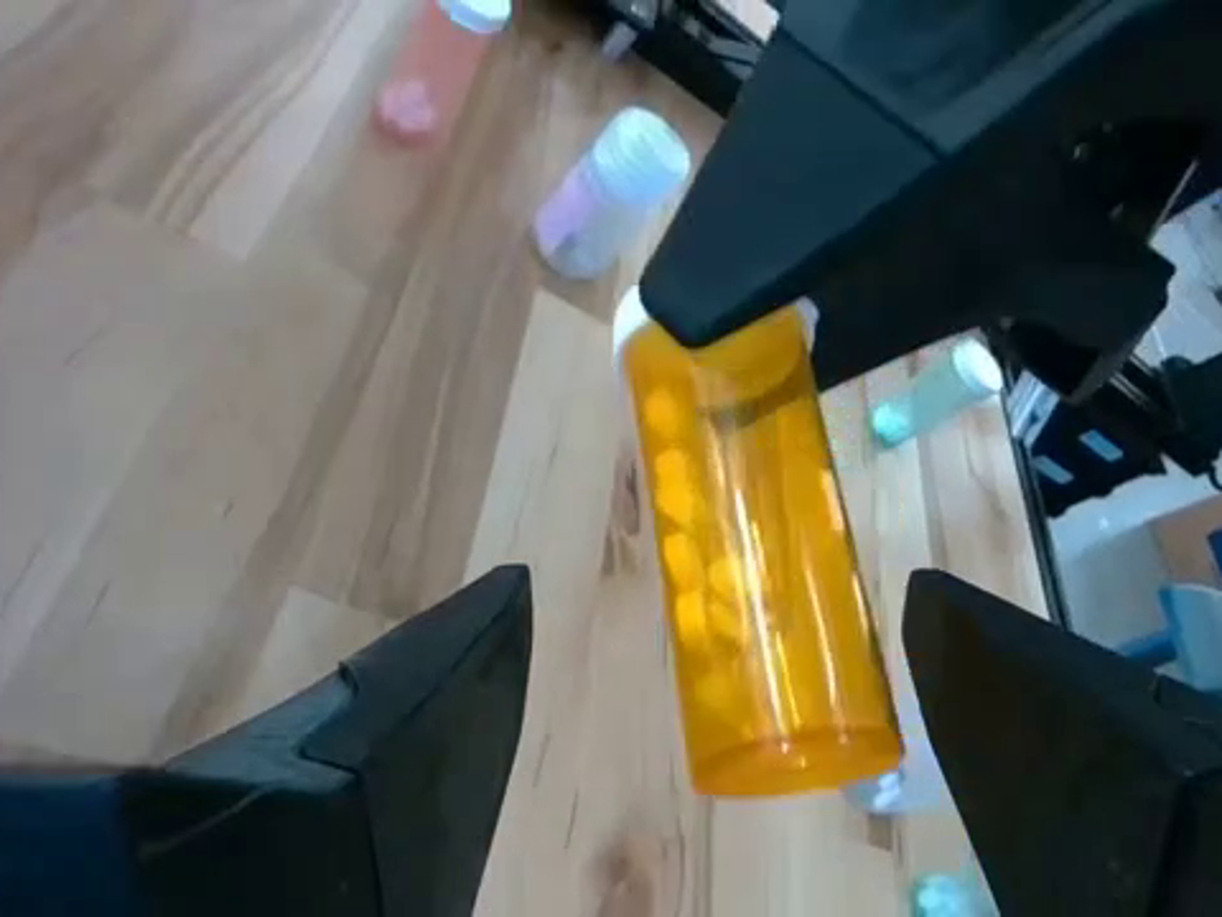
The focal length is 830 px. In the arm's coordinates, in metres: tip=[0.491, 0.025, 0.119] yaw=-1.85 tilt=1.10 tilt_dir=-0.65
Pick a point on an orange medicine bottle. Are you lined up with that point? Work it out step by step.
Orange medicine bottle: at (775, 640)
Spot straight below the gripper: (391, 808)
Offset right in the picture ≈ -0.012 m (measured parallel to the ground, though from here the point appears right of the landing spot)
Offset up in the picture ≈ -0.015 m (measured parallel to the ground, though from here the point appears above the landing spot)
Picture right, in the arm's axes = (cos(yaw), sin(yaw)) = (cos(-1.85), sin(-1.85)) = (-0.276, -0.961)
Picture up, in the arm's axes = (-sin(yaw), cos(yaw)) = (0.961, -0.276)
Move = offset right * picture right + offset up * picture up = -0.012 * (-0.276, -0.961) + (-0.015) * (0.961, -0.276) = (-0.011, 0.016) m
Target = tip + move = (0.491, 0.025) + (-0.011, 0.016) = (0.480, 0.041) m
Length of the move = sqrt((-0.011)^2 + 0.016^2) = 0.019 m
Lined up (within 0.02 m)? 0.019 < 0.02, so yes
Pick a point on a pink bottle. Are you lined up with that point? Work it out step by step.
Pink bottle: at (436, 64)
Spot straight below the gripper: (391, 808)
Offset right in the picture ≈ -0.045 m (measured parallel to the ground, though from here the point appears right of the landing spot)
Offset up in the picture ≈ 0.226 m
Picture right, in the arm's axes = (cos(yaw), sin(yaw)) = (cos(-1.85), sin(-1.85)) = (-0.276, -0.961)
Picture up, in the arm's axes = (-sin(yaw), cos(yaw)) = (0.961, -0.276)
Move = offset right * picture right + offset up * picture up = -0.045 * (-0.276, -0.961) + 0.226 * (0.961, -0.276) = (0.230, -0.019) m
Target = tip + move = (0.491, 0.025) + (0.230, -0.019) = (0.721, 0.006) m
Length of the move = sqrt(0.230^2 + (-0.019)^2) = 0.231 m
Lined up (within 0.02 m)? 0.231 >= 0.02, so no
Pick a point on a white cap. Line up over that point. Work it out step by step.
White cap: at (640, 154)
Spot straight below the gripper: (391, 808)
Offset right in the picture ≈ 0.023 m
Offset up in the picture ≈ 0.205 m
Picture right, in the arm's axes = (cos(yaw), sin(yaw)) = (cos(-1.85), sin(-1.85)) = (-0.276, -0.961)
Picture up, in the arm's axes = (-sin(yaw), cos(yaw)) = (0.961, -0.276)
Move = offset right * picture right + offset up * picture up = 0.023 * (-0.276, -0.961) + 0.205 * (0.961, -0.276) = (0.191, -0.079) m
Target = tip + move = (0.491, 0.025) + (0.191, -0.079) = (0.682, -0.054) m
Length of the move = sqrt(0.191^2 + (-0.079)^2) = 0.207 m
Lined up before moving (within 0.02 m)? 0.207 >= 0.02, so no
